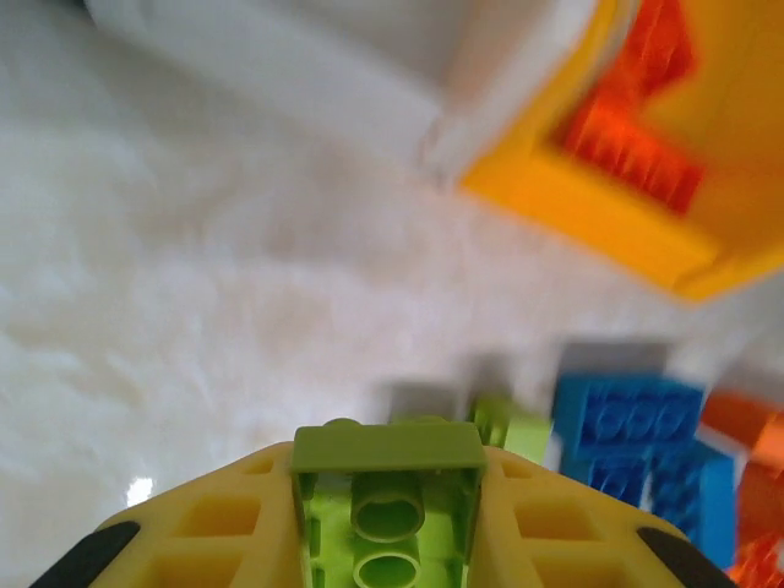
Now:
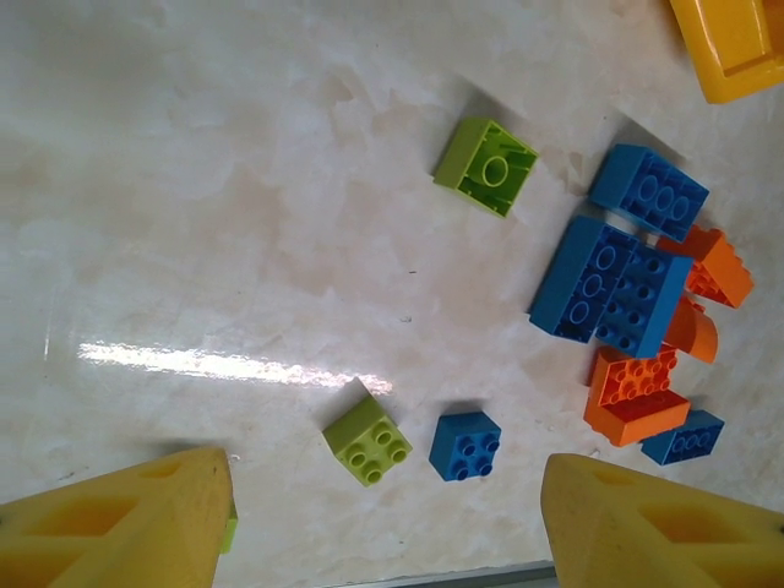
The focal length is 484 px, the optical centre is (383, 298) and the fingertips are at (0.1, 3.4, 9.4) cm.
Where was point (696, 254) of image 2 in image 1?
[742, 439]
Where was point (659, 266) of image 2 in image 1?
[688, 475]
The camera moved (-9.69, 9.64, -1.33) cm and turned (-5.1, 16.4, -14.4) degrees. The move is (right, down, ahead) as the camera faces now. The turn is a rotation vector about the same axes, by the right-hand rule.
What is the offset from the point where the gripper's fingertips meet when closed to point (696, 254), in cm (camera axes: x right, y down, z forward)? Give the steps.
Match in image 1: (742, 439)
Lens distortion: small
Corrected for the turn = (742, 439) rotated by (5.1, -16.4, 14.4) degrees = (524, 433)
Disparity in y = 433 − 254 = 179 px
Pixels from centre = 433 − 298 = 135 px
Depth = (focal length × move down − pixels from centre × move ahead) ÷ disparity = (484 × 9.64 − 135 × (-1.33)) ÷ 179 = (4665.76 − (-179.55)) ÷ 179 = 4845.31 ÷ 179 = 27.1 cm
Right of the camera ≈ 17.7 cm
Down from the camera ≈ -2.5 cm
From the fingertips = (right, down, depth) − fingertips = (17.7, -2.5, 27.1) − (0.1, 3.4, 9.4) = (17.6, -5.9, 17.7) cm
Between the fingers? no
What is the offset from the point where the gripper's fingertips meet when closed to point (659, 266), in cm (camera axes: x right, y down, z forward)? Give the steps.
Match in image 1: (688, 475)
Lens distortion: small
Corrected for the turn = (688, 475) rotated by (5.1, -16.4, 14.4) degrees = (476, 456)
Disparity in y = 456 − 266 = 190 px
Pixels from centre = 456 − 298 = 158 px
Depth = (focal length × move down − pixels from centre × move ahead) ÷ disparity = (484 × 9.64 − 158 × (-1.33)) ÷ 190 = (4665.76 − (-210.14)) ÷ 190 = 4875.9 ÷ 190 = 25.7 cm
Right of the camera = (x − centre x) × depth ÷ focal length = (659 − 383) × 25.7 ÷ 484 = 14.7 cm
Down from the camera = (y − centre y) × depth ÷ focal length = (266 − 298) × 25.7 ÷ 484 = -1.7 cm
From the fingertips = (right, down, depth) − fingertips = (14.7, -1.7, 25.7) − (0.1, 3.4, 9.4) = (14.6, -5.1, 16.3) cm
Between the fingers? no
